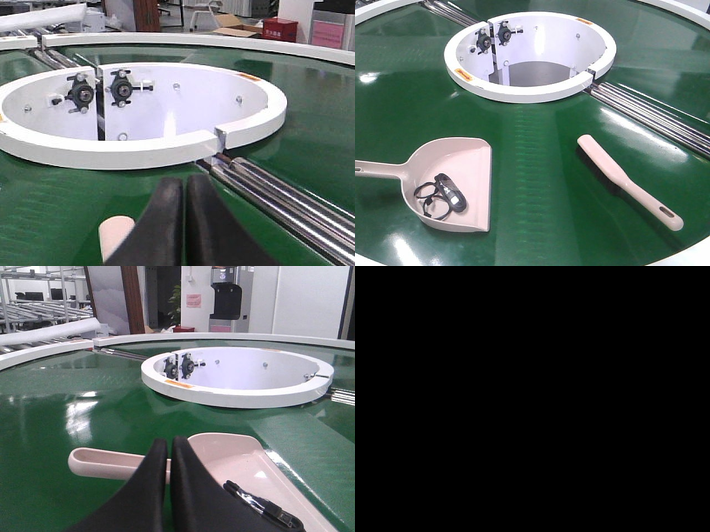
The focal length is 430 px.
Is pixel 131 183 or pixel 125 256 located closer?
pixel 125 256

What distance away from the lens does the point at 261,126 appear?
0.784 meters

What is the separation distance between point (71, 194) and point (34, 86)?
0.469 m

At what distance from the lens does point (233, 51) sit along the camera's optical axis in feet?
5.270

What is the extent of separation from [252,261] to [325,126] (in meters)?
0.876

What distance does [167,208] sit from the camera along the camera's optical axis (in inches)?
3.82

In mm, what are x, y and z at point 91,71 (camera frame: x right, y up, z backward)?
(-224, 163, -1114)

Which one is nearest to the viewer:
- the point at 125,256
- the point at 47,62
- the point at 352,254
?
the point at 125,256

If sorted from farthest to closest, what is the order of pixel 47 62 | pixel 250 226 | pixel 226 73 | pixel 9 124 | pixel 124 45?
pixel 124 45
pixel 47 62
pixel 226 73
pixel 9 124
pixel 250 226

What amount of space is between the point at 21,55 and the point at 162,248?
4.778ft

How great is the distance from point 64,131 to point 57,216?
21.51 inches

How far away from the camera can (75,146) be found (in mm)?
675

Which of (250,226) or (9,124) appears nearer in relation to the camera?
(250,226)

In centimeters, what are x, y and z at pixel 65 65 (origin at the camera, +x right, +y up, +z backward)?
(-34.6, 21.0, -132.2)

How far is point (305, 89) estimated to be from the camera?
115.2 cm

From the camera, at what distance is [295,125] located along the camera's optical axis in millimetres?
901

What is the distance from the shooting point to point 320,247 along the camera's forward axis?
1.714ft

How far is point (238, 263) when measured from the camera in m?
0.075

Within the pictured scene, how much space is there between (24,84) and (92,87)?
7.60 inches

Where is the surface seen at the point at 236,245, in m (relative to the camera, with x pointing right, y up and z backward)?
(0.011, -0.021, -0.082)

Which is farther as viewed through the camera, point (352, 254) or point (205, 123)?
point (205, 123)

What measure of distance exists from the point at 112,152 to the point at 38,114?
420 millimetres

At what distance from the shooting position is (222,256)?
0.254 feet
